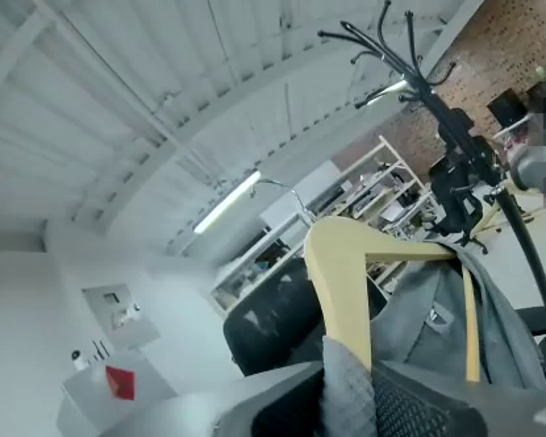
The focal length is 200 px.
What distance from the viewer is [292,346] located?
430mm

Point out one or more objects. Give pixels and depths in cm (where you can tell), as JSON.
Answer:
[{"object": "rack", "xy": [437, 112], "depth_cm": 43.4}, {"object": "hanger", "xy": [338, 278]}]

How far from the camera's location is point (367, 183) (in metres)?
2.931

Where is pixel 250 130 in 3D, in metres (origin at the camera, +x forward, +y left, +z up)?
(2.551, 0.310, 1.099)

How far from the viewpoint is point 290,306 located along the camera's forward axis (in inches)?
18.75

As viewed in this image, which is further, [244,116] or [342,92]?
[342,92]

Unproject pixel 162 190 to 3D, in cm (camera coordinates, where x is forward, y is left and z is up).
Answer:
(235.1, 128.9, 34.9)

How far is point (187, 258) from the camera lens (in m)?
3.571

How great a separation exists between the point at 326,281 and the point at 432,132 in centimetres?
504.8

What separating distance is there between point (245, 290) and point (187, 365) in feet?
5.519

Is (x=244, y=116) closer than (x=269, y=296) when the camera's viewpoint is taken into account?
No

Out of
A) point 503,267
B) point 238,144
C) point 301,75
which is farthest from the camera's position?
point 238,144

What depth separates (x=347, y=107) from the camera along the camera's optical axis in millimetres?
3317

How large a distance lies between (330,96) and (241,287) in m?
3.299

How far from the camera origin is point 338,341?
8.2cm

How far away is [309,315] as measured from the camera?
0.465 metres

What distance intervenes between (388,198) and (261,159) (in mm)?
2121

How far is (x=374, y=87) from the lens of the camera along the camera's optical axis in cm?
317.1
